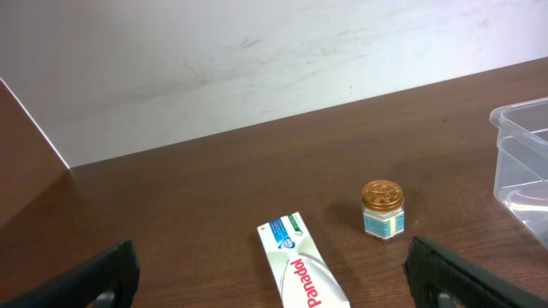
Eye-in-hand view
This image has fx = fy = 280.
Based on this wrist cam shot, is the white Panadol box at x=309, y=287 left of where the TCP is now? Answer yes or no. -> no
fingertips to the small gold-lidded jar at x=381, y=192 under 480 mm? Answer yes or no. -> yes
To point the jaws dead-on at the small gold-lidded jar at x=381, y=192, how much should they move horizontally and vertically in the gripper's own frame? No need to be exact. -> 11 cm right; 8 cm down
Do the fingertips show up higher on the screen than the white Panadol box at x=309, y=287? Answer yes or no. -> yes
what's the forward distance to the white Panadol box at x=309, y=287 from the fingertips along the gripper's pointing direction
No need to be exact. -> ~9 cm
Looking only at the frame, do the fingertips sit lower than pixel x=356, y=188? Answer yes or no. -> yes
